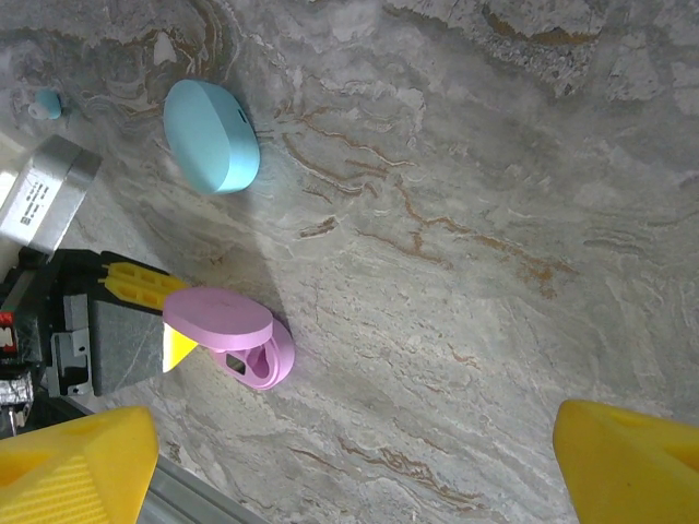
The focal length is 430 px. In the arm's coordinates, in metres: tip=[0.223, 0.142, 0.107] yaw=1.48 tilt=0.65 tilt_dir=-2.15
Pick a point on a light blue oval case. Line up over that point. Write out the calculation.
Light blue oval case: at (210, 133)
Going straight down, the gripper lands at: (486, 318)
Error right in the image ≈ -0.124 m
Error up in the image ≈ 0.080 m
Image right, in the arm's axes = (cos(yaw), sin(yaw)) = (cos(1.48), sin(1.48)) = (0.091, 0.996)
Image up, in the arm's axes = (-sin(yaw), cos(yaw)) = (-0.996, 0.091)
Move = error right × image right + error up × image up = -0.124 × (0.091, 0.996) + 0.080 × (-0.996, 0.091) = (-0.091, -0.116) m
Target = tip + move = (0.223, 0.142) + (-0.091, -0.116) = (0.132, 0.026) m
Length of the move = √((-0.091)² + (-0.116)²) = 0.147 m
Already lined up (within 0.02 m)? 0.147 ≥ 0.02, so no
